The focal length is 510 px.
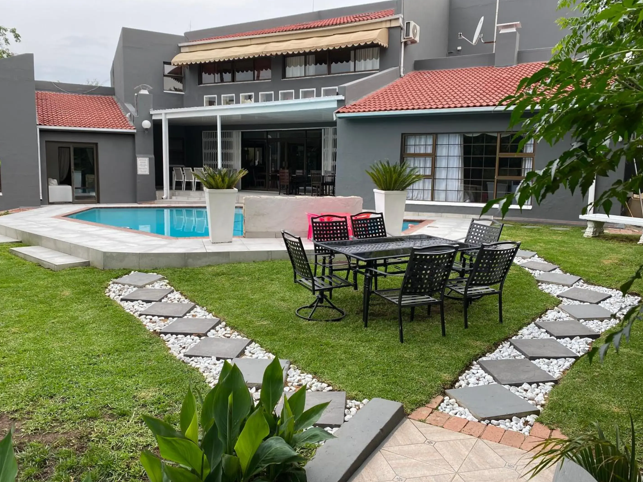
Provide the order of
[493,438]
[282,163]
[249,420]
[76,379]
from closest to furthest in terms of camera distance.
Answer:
[249,420], [493,438], [76,379], [282,163]

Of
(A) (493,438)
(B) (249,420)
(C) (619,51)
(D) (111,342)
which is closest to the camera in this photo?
(C) (619,51)

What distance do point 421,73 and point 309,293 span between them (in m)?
13.0

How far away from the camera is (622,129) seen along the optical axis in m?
1.34

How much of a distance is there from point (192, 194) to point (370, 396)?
17.0 m

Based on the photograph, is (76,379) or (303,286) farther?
(303,286)

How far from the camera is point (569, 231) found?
37.8ft

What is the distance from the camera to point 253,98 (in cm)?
1958

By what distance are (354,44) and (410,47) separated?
2211mm

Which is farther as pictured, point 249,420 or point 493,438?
point 493,438

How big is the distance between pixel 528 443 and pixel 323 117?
636 inches

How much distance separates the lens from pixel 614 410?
11.5 ft

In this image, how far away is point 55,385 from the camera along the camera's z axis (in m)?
3.72

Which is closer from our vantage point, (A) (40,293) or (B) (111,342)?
(B) (111,342)

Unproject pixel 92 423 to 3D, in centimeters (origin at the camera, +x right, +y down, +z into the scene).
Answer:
(-143, 114, 321)

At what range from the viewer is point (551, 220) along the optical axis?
13.3 m

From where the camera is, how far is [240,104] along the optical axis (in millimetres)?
16496

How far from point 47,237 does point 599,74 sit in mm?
9499

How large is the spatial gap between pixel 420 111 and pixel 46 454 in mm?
12599

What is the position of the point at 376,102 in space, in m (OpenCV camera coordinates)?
(1.61, -4.06, 14.95)

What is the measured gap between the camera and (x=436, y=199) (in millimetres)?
14955

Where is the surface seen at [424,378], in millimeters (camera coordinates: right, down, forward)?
(800, 1068, 4008)

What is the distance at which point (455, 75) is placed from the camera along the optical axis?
16140 mm
